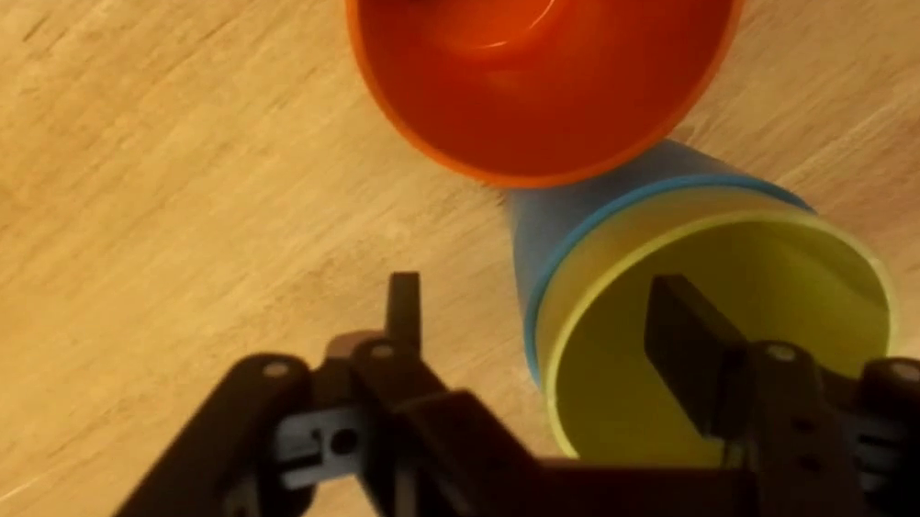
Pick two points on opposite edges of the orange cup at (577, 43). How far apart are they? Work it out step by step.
Real size ≈ 7.5 cm
Endpoints: (352, 43), (729, 43)
Apparent size = 729 − 352 = 377 px
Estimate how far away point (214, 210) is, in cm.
23.6
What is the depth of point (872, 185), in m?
0.244
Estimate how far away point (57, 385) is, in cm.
26.6
